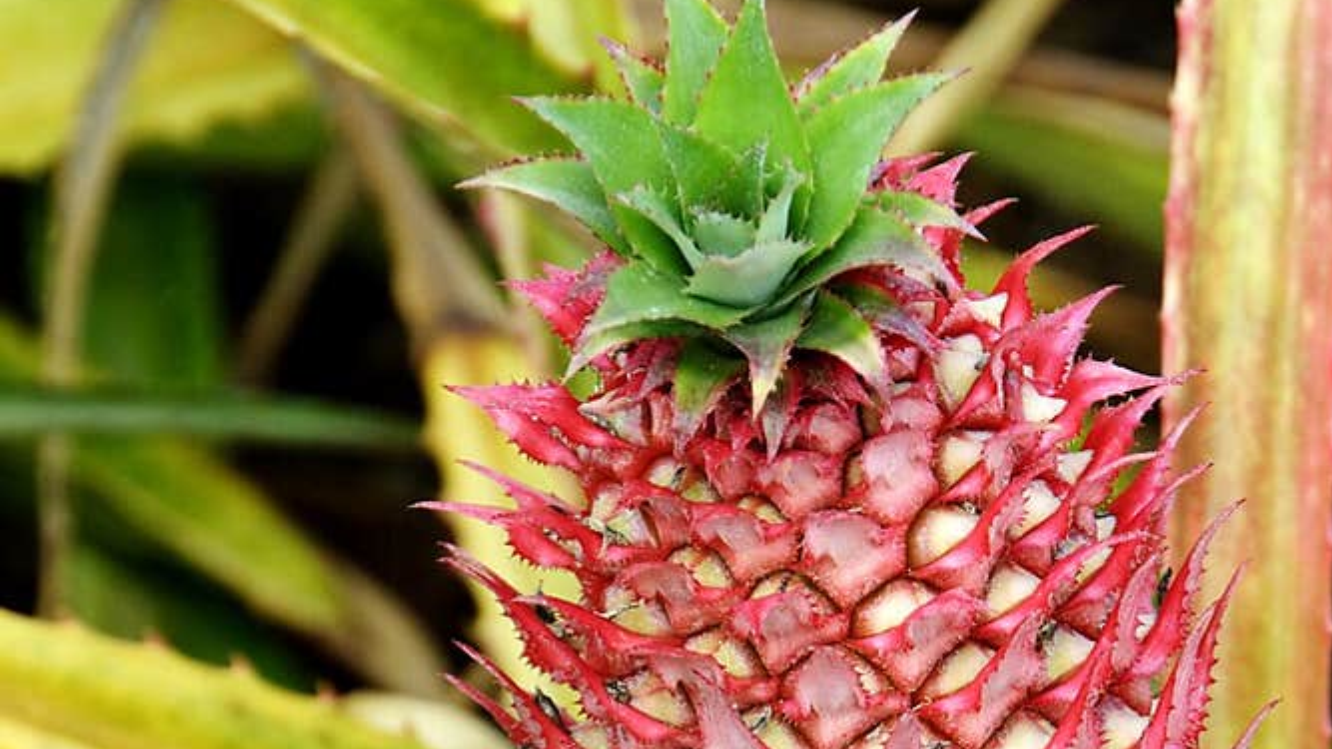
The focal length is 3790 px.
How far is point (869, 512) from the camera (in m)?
0.426
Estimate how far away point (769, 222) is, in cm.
42.0
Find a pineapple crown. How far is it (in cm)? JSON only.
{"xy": [737, 198], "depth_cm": 43.1}
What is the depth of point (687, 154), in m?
0.431
